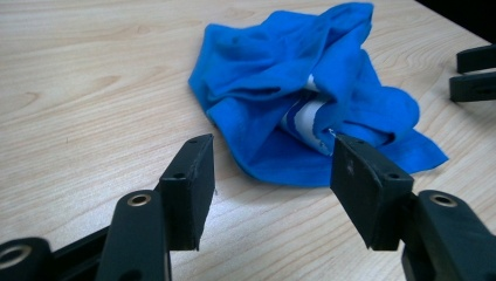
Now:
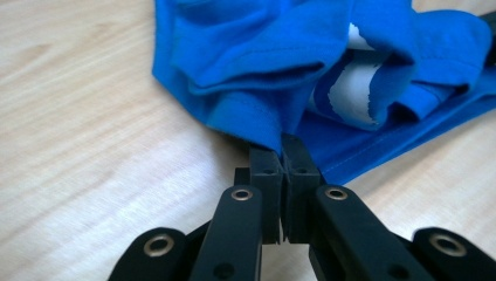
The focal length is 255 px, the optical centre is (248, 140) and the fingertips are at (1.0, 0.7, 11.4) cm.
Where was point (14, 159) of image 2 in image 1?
[87, 156]
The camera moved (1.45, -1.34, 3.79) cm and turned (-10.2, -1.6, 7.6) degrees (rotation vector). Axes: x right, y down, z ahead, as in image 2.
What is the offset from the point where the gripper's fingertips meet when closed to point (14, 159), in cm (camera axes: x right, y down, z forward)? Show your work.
Same point in image 1: (87, 156)
Lens distortion: small
With the camera's turn undone = (87, 156) rotated by (10.2, 1.6, -7.6) degrees = (98, 131)
Parallax in x = 98 - 14 = 84 px
Pixels from centre = 98 - 248 = -150 px
Depth = (focal length * move right - pixels from centre * move ahead) / parallax = (255 * 1.45 - (-150) * 3.79) / 84 = (369.75 - (-568.5)) / 84 = 938.25 / 84 = 11.2 cm
Right of the camera = (x - centre x) * depth / focal length = (14 - 248) * 11.2 / 255 = -10.3 cm
Down from the camera = (y - centre y) * depth / focal length = (159 - 140) * 11.2 / 255 = 0.8 cm
From the fingertips = (right, down, depth) - fingertips = (-10.3, 0.8, 11.2) - (1.0, 0.7, 11.4) = (-11.3, 0.1, -0.2) cm
If I closed now, would that point be between the fingertips? no
